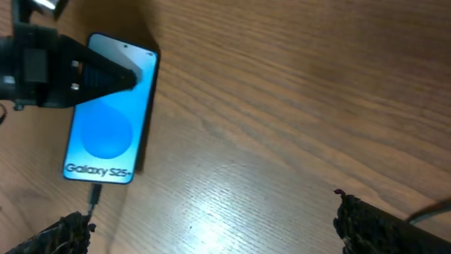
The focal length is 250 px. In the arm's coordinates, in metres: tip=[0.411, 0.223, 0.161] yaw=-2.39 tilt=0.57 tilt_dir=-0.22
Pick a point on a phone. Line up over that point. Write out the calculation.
Phone: pixel (110, 121)
Where the gripper would land: (260, 176)
Error right in the picture ≈ -0.157 m
Error up in the picture ≈ 0.056 m
Picture right, in the arm's axes = (cos(yaw), sin(yaw)) = (cos(-2.39), sin(-2.39)) = (-0.731, -0.683)
Picture up, in the arm's axes = (-sin(yaw), cos(yaw)) = (0.683, -0.731)
Move = error right × picture right + error up × picture up = -0.157 × (-0.731, -0.683) + 0.056 × (0.683, -0.731) = (0.153, 0.066) m
New position = tip + move = (0.411, 0.223) + (0.153, 0.066) = (0.564, 0.289) m
Distance to move = √(0.153² + 0.066²) = 0.167 m
Lined up to begin with (within 0.02 m)? 0.167 ≥ 0.02, so no
